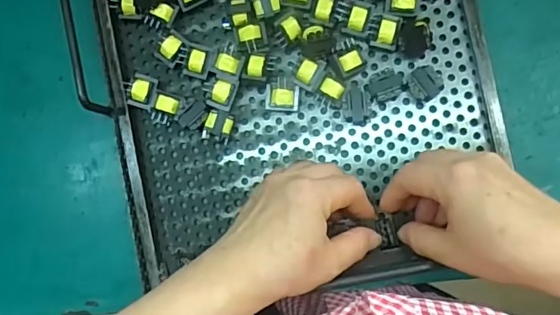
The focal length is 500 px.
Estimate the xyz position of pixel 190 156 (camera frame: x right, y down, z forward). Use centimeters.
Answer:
(-7.0, -0.1, 38.5)

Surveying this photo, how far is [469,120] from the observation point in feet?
1.172

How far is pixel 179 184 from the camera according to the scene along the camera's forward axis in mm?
386

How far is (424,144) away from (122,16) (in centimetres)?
24.6

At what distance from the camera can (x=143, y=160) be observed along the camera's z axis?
387 mm

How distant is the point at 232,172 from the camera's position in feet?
1.250

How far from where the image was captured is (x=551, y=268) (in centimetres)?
24.8

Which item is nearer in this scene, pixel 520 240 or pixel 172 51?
pixel 520 240

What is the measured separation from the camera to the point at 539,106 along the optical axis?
361mm

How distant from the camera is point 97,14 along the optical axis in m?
0.379

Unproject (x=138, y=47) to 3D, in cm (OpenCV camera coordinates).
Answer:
(-11.2, -8.7, 39.2)

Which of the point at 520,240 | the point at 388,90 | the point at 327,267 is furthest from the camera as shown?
the point at 388,90

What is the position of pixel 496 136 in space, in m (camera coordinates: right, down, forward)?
(0.151, -0.015, 0.346)

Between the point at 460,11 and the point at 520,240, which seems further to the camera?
the point at 460,11

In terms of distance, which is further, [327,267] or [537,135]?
[537,135]

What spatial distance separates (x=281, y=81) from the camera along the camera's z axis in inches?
14.86

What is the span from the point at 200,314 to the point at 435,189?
0.150 m

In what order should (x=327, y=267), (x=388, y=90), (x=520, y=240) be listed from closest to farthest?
(x=520, y=240) < (x=327, y=267) < (x=388, y=90)

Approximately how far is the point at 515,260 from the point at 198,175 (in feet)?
0.748

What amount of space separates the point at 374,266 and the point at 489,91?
0.484 ft

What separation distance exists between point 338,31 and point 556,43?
158 millimetres

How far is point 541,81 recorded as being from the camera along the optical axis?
1.186ft
